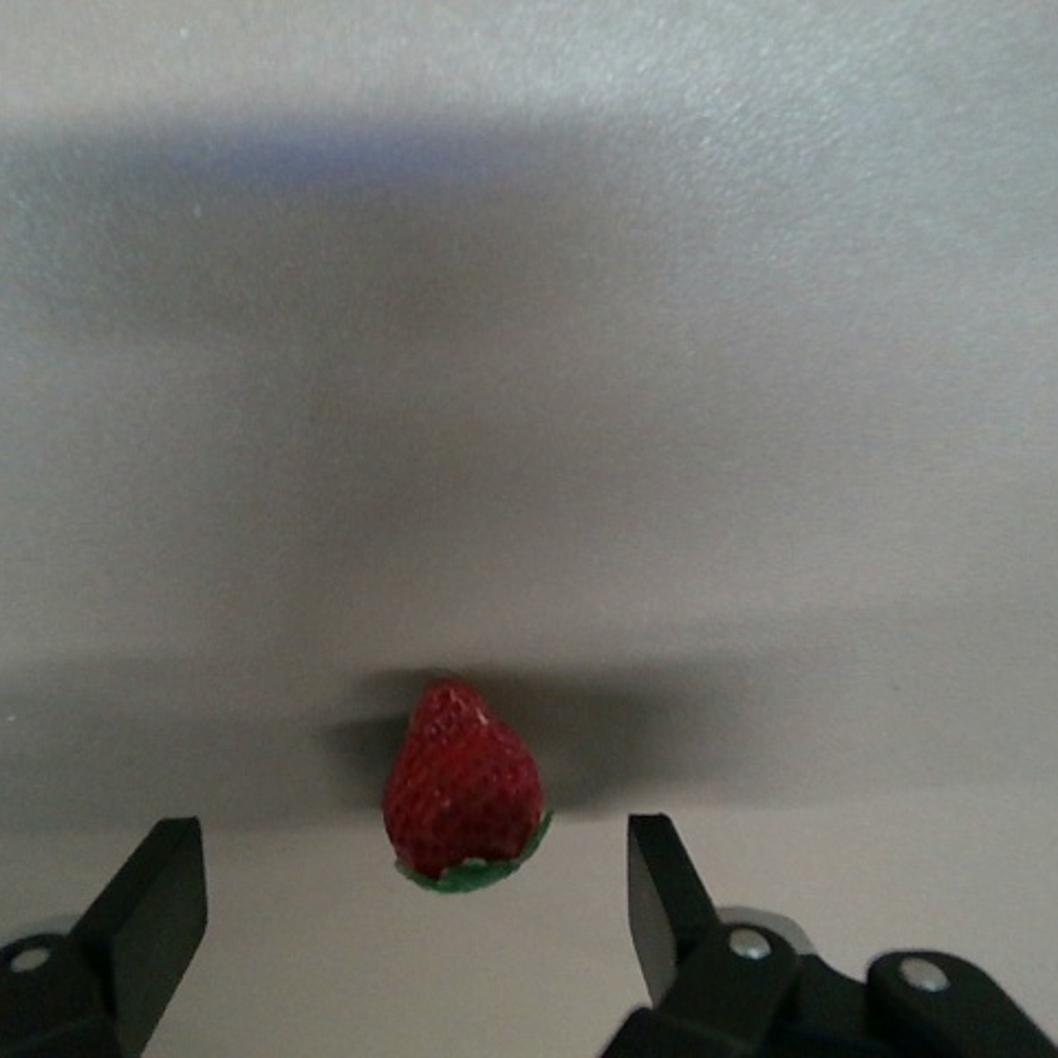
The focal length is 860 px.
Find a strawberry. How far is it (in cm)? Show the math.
Location: (463, 821)
Edge pixels: (433, 683), (482, 886)
Apparent span = √((482 - 433)² + (886 - 683)²) = 209 px
Actual span ≈ 3.8 cm
Depth = focal length · actual span / apparent span = 860 · 3.8 / 209 = 15.6 cm
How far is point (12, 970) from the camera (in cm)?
10.5
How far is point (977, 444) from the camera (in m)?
0.15
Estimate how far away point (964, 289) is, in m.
0.14
